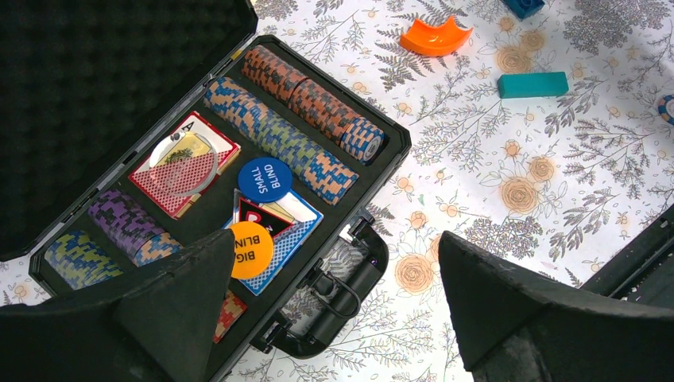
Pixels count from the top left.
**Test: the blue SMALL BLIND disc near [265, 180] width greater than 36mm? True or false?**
true

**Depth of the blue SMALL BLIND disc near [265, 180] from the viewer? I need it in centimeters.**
31.0cm

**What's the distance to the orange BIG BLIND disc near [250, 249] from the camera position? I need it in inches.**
11.4in

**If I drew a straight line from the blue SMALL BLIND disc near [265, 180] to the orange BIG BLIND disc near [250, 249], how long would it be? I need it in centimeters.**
6.4cm

